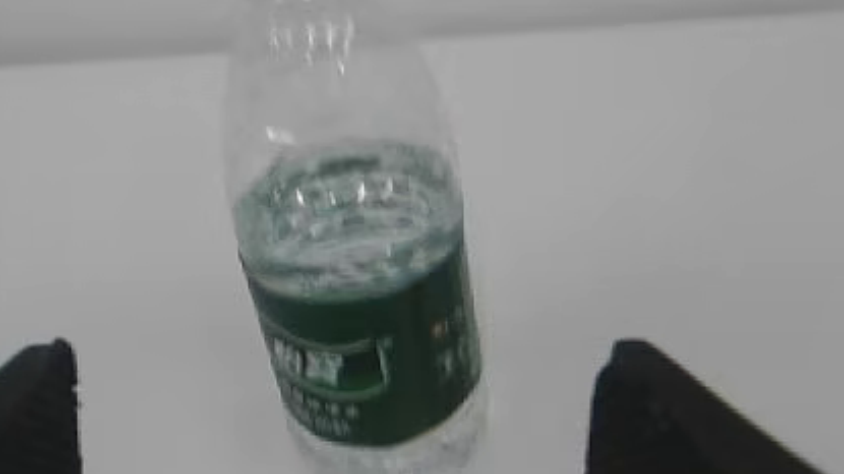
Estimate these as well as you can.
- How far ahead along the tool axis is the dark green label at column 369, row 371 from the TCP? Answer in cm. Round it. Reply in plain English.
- Close to 11 centimetres.
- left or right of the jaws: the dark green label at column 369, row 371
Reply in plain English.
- The answer is right.
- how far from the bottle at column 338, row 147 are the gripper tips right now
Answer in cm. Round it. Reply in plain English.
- Looks like 12 centimetres.
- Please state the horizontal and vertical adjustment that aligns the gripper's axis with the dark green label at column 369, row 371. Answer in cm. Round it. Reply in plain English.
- It's 1 centimetre to the right and 8 centimetres down in the gripper's frame.
